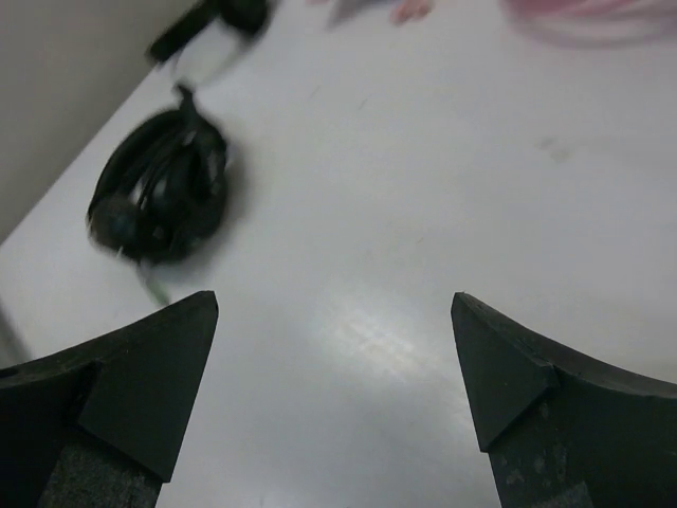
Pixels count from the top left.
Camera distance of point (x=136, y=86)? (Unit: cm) 62.6 centimetres
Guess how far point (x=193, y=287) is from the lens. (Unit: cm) 36.7 centimetres
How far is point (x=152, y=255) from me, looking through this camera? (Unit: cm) 34.4 centimetres
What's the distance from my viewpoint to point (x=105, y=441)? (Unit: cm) 8.4 centimetres
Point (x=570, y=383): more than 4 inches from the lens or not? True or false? False
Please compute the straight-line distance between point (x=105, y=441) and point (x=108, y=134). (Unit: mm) 573 millimetres
